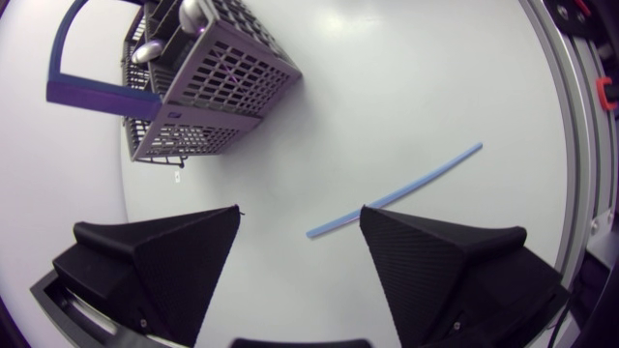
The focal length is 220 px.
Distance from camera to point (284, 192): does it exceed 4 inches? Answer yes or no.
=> yes
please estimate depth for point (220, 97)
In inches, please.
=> 6.4
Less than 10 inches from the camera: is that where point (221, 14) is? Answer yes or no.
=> yes
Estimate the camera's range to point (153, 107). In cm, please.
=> 12.5
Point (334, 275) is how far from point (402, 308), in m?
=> 0.146
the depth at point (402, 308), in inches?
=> 2.5
